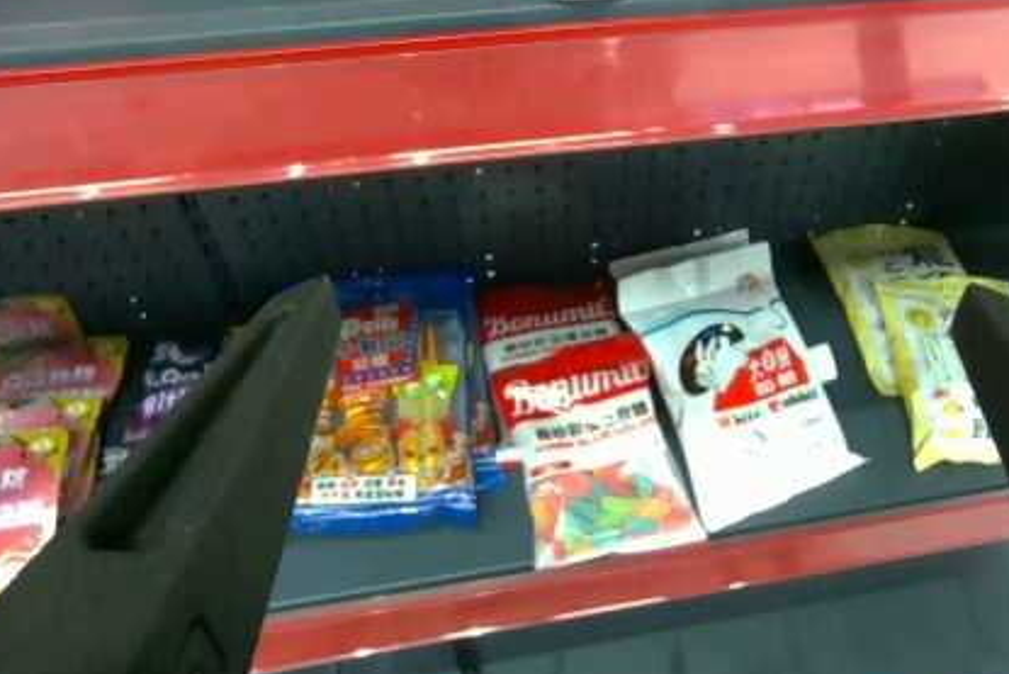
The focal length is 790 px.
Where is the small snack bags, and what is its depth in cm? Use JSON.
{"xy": [728, 380], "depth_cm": 62.5}
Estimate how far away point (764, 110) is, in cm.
26.7
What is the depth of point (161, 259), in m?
0.66
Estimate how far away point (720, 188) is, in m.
0.71
